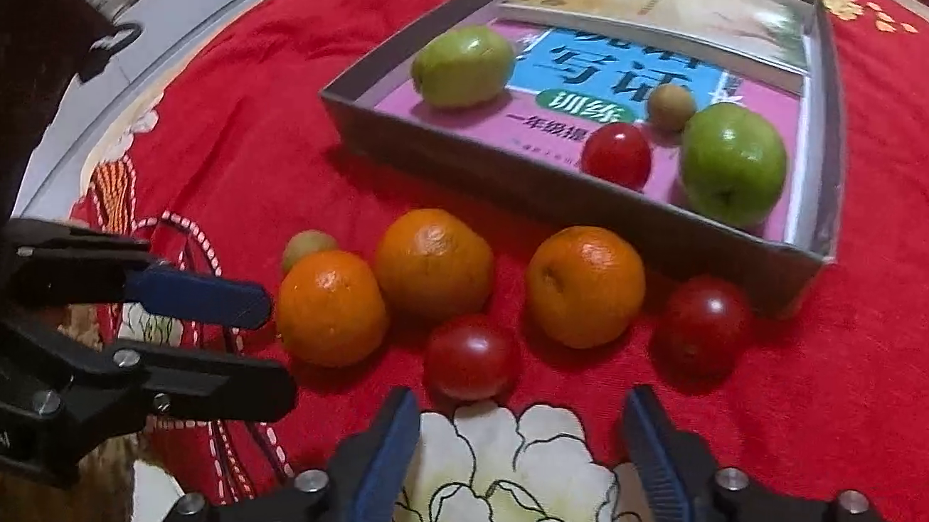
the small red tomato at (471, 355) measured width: 3 cm
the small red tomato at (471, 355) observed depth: 13 cm
